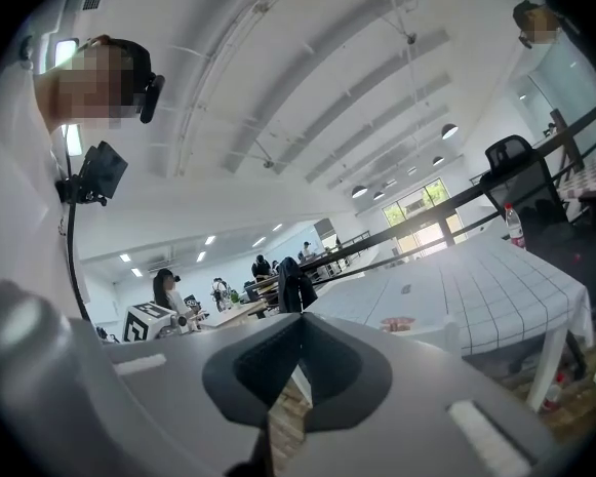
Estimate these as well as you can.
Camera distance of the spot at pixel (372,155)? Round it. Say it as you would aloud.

four hundred forty-two centimetres

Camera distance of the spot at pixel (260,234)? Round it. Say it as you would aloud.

five hundred twenty-two centimetres

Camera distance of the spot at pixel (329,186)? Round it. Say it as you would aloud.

five hundred thirty-six centimetres

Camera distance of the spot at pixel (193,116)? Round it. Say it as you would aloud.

one hundred fifty-five centimetres

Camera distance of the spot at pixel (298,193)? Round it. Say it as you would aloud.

four hundred fifty-two centimetres

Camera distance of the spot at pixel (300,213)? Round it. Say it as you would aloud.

four hundred thirty-three centimetres

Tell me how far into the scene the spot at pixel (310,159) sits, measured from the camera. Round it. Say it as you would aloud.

four hundred eleven centimetres

